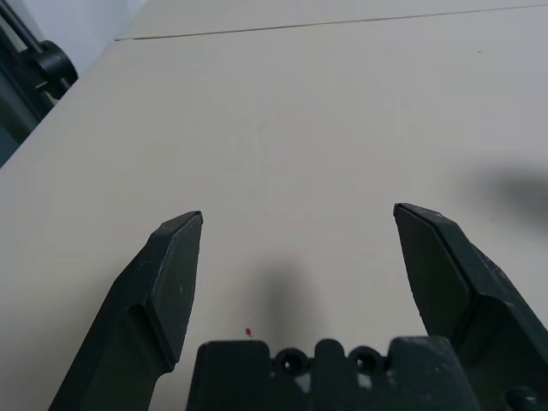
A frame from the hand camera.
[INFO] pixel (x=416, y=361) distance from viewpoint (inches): 2.4
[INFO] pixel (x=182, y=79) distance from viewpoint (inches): 12.8
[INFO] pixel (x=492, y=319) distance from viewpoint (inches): 2.9
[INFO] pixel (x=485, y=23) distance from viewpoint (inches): 14.8
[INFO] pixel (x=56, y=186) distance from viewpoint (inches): 9.0
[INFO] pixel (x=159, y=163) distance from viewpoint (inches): 9.4
